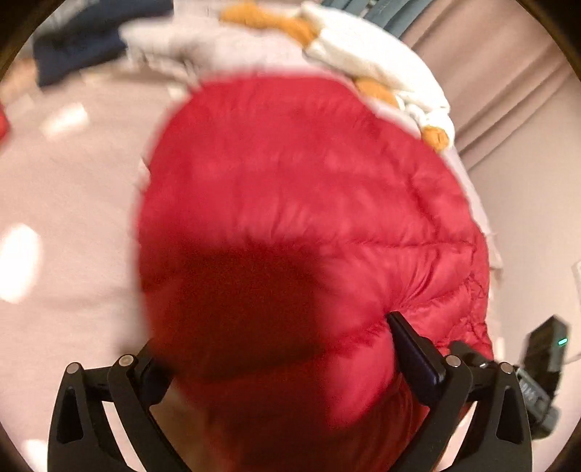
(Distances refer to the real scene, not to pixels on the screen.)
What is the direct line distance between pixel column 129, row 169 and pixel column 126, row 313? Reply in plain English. As the crow flies, pixel column 129, row 169 to pixel column 126, row 313 is 6.1 inches.
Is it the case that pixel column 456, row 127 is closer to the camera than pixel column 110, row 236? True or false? False
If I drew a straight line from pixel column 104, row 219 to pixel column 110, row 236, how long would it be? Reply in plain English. A string stretched from pixel column 104, row 219 to pixel column 110, row 236 would measure 0.8 inches.
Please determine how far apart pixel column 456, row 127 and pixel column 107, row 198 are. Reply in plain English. Pixel column 456, row 127 and pixel column 107, row 198 sit about 59.6 inches from each other.
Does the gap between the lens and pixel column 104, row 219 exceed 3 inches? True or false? True
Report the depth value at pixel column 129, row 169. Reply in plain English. The z-distance from the camera to pixel column 129, row 169 is 7.4 inches.
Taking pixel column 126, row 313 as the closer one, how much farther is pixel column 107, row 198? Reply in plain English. With pixel column 126, row 313 set to zero depth, pixel column 107, row 198 sits at 1.2 inches.
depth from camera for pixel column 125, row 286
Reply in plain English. In this image, the depth of pixel column 125, row 286 is roughly 5.8 inches.
